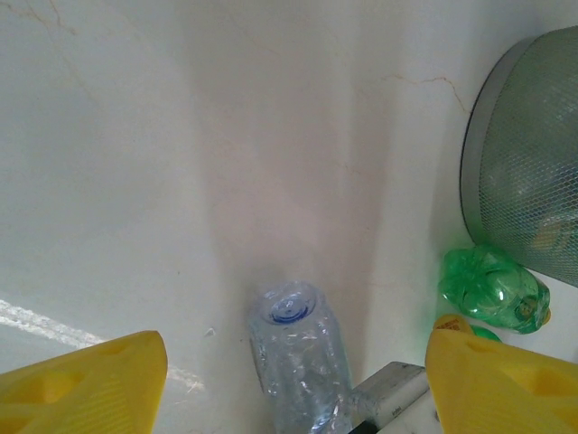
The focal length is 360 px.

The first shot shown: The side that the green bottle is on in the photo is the right.
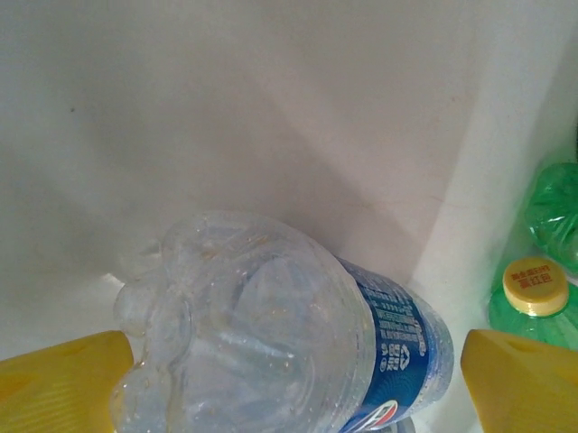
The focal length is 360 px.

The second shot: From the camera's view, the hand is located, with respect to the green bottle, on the left.
